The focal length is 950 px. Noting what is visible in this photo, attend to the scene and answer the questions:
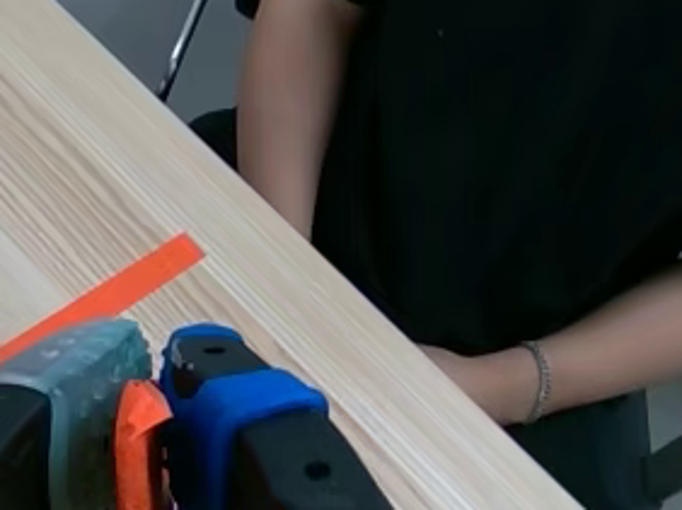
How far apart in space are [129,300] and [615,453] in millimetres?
901

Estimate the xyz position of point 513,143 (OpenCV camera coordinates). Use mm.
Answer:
(121, -77, 694)

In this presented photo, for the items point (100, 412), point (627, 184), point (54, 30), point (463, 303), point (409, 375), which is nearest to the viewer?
point (100, 412)

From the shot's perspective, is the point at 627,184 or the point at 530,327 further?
the point at 530,327

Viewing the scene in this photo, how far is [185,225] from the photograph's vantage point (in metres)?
0.561

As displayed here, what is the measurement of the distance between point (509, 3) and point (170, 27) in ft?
1.683

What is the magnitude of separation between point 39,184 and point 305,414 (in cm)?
46.7

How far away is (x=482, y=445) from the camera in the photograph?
55.7 cm

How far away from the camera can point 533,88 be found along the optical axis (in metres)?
0.676

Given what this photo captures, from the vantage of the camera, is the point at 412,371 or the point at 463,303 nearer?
the point at 412,371

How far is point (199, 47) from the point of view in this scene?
102.8 centimetres

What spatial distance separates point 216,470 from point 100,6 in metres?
1.005

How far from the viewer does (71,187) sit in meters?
0.542

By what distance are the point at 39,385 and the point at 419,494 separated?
1.438 ft

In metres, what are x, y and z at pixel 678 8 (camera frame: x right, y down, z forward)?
(0.211, -0.154, 0.632)

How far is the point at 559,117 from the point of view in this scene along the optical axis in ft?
2.228

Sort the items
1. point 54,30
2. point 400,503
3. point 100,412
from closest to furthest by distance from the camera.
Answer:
point 100,412 < point 400,503 < point 54,30

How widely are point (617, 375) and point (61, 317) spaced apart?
0.469m

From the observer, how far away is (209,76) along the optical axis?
3.496ft

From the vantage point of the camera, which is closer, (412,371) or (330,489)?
(330,489)

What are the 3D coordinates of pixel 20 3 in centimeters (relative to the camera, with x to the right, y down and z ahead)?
(-20.9, -16.4, 61.3)

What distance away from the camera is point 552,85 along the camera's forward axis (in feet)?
2.202

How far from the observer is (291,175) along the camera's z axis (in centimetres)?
76.6
